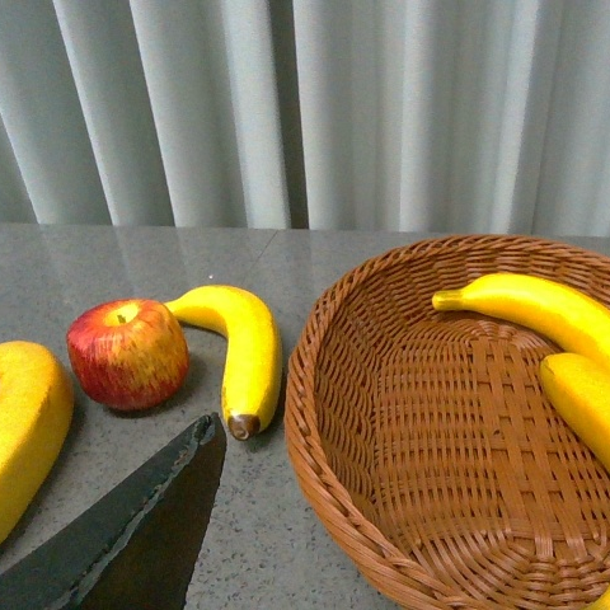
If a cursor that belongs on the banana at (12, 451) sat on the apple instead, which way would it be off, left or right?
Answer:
Right.
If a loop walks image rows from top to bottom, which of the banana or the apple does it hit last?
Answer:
The banana.
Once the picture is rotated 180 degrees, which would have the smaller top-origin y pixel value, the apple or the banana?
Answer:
The banana.
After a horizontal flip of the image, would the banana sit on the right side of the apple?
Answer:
Yes.
